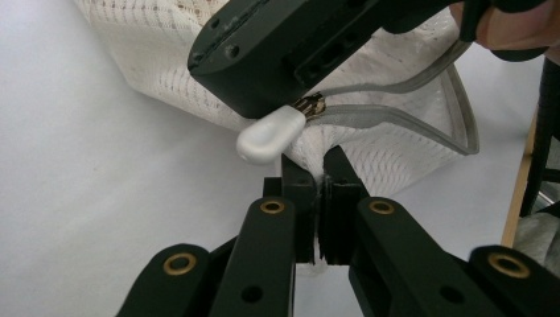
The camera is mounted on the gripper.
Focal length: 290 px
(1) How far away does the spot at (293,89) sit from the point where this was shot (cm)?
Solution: 10.1
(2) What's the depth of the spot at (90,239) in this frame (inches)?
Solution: 5.1
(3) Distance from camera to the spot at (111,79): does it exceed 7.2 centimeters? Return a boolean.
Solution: true
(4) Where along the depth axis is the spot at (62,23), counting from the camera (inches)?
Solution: 6.8
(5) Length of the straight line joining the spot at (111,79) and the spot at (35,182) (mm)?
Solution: 68
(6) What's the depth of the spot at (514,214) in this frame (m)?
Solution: 0.211
